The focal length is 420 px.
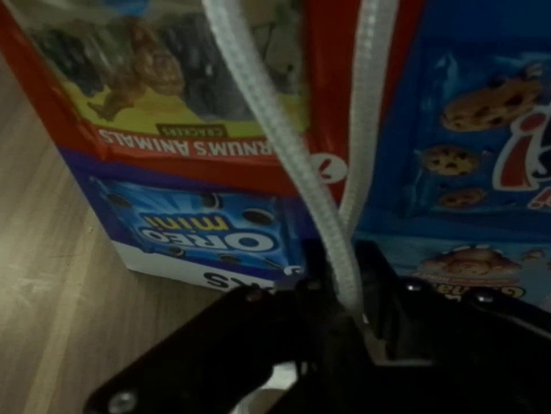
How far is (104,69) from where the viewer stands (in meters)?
0.12

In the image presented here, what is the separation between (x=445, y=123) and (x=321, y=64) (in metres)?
0.04

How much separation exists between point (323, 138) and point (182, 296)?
6.50 inches

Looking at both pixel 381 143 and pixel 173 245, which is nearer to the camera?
pixel 381 143

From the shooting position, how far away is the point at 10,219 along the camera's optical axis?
10.79 inches

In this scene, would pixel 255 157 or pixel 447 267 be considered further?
pixel 447 267

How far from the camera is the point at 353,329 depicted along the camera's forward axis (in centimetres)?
10.0

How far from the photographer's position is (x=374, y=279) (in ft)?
0.48

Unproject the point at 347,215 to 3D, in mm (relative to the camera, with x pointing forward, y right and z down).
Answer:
(131, 22, 3)

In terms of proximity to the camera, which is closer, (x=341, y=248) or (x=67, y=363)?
(x=341, y=248)

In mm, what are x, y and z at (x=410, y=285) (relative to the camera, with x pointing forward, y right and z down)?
(130, 41, 24)

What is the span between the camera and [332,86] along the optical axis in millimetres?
112

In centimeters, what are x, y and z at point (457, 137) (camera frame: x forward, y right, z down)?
(12.1, 5.2, -2.0)

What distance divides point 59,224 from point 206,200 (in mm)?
158

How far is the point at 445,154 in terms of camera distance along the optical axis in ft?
0.41

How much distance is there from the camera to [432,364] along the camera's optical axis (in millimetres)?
95

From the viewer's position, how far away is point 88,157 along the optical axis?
164mm

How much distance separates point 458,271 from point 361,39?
125 millimetres

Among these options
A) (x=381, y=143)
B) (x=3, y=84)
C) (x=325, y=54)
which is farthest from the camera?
(x=3, y=84)

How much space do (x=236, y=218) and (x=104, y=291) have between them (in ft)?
0.41

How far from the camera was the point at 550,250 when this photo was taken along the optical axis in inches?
6.35

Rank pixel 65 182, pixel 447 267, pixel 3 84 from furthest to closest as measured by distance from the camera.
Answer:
pixel 3 84
pixel 65 182
pixel 447 267

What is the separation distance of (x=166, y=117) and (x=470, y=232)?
4.57 inches
